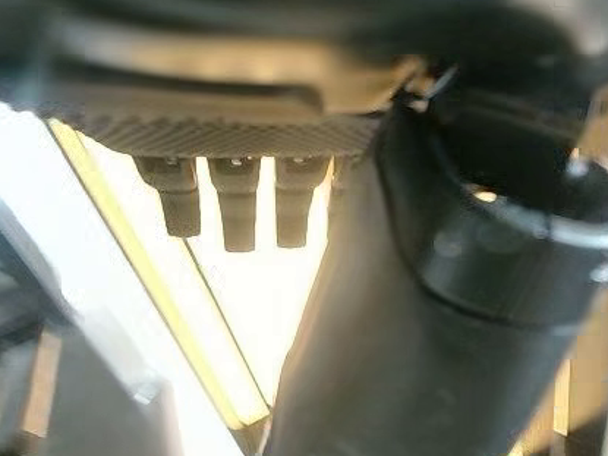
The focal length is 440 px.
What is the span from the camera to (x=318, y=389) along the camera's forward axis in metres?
0.058

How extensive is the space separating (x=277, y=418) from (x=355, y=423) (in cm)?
1.4

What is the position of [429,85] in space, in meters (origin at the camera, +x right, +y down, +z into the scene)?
(0.015, -0.017, 0.056)

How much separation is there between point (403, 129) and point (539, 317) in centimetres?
2.6

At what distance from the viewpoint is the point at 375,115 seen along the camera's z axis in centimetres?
7.0

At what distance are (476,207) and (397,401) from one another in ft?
0.084

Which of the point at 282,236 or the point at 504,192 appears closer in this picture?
the point at 504,192

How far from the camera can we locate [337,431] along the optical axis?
2.27 inches

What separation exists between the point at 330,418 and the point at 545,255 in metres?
0.033

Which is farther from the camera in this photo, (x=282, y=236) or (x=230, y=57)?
(x=282, y=236)

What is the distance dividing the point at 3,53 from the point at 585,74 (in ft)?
0.213

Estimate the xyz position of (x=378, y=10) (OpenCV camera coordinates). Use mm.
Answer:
(7, -21, 48)

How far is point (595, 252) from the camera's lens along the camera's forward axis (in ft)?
0.156

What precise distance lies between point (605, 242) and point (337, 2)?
0.122 feet

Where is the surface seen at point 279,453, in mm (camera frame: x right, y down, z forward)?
(-4, 34, 64)

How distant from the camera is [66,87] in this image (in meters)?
0.054

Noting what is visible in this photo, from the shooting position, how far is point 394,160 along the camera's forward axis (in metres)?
0.053

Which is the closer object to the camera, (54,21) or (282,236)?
(54,21)

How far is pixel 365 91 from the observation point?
5.7cm

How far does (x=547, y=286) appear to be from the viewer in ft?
0.157

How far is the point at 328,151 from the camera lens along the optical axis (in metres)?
0.088
